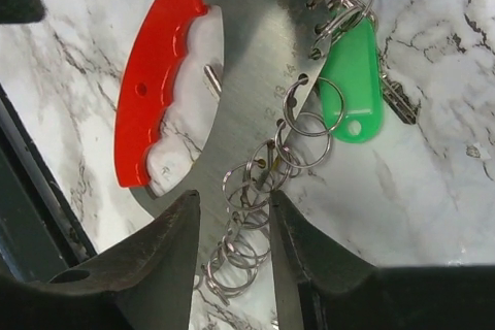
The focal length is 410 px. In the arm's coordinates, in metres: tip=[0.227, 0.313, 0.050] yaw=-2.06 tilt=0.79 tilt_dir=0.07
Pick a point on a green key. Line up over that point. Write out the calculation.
Green key: pixel (351, 66)
Where the gripper would land: (263, 179)
Error right in the picture ~ 0.034 m
Error up in the picture ~ 0.047 m
Picture right, in the arm's axes = (cos(yaw), sin(yaw)) = (cos(-2.06), sin(-2.06)) = (-0.470, -0.883)
Picture up, in the arm's axes = (-sin(yaw), cos(yaw)) = (0.883, -0.470)
Move = error right * picture right + error up * picture up = 0.034 * (-0.470, -0.883) + 0.047 * (0.883, -0.470) = (0.026, -0.052) m
Goal = tip + move = (0.227, 0.313) + (0.026, -0.052) = (0.253, 0.261) m
Length of the move = sqrt(0.026**2 + (-0.052)**2) = 0.058 m
Lined up before moving (within 0.02 m)? 0.058 >= 0.02, so no
